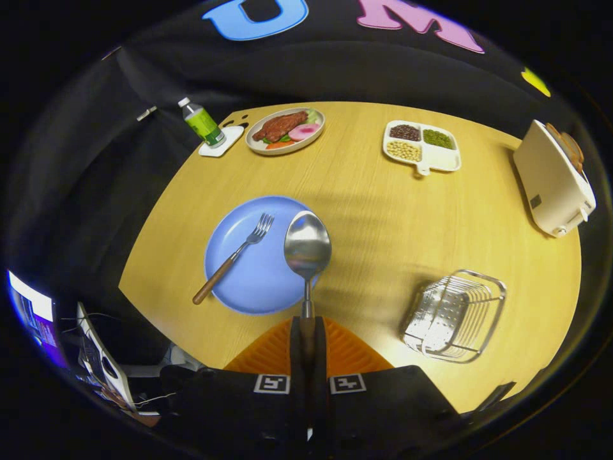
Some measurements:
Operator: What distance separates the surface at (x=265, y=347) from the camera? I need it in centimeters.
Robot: Somewhere near 9.4 cm.
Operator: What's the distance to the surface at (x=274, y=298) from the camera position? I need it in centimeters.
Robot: 28.1 cm, roughly.
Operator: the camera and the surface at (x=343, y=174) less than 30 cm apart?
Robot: no
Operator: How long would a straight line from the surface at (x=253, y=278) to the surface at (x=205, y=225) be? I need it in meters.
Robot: Roughly 0.185 m in a straight line.
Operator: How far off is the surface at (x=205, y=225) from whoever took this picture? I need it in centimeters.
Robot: Its depth is about 40.0 cm.
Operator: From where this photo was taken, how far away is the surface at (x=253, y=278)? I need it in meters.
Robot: Roughly 0.309 m.
